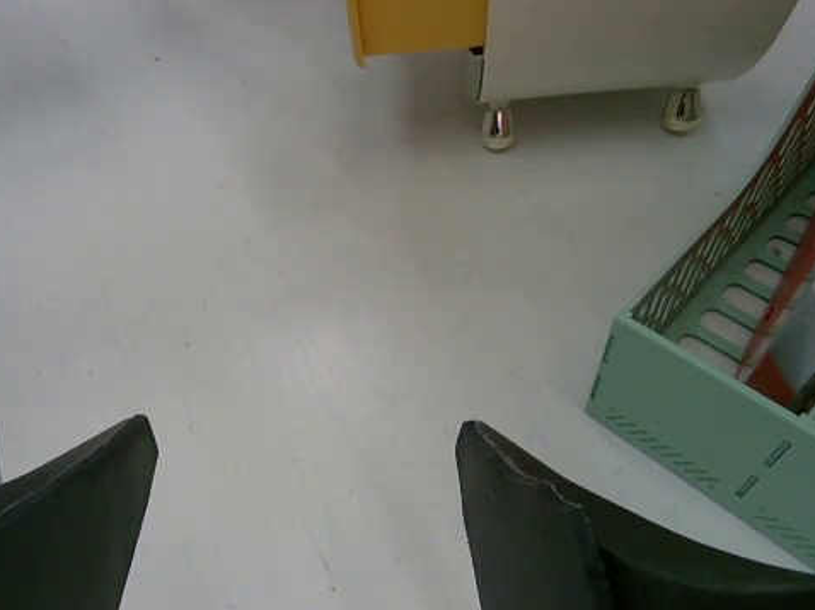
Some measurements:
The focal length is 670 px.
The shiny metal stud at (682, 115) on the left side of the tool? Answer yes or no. No
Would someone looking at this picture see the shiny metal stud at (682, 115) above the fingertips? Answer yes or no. Yes
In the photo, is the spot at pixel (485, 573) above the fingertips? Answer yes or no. No
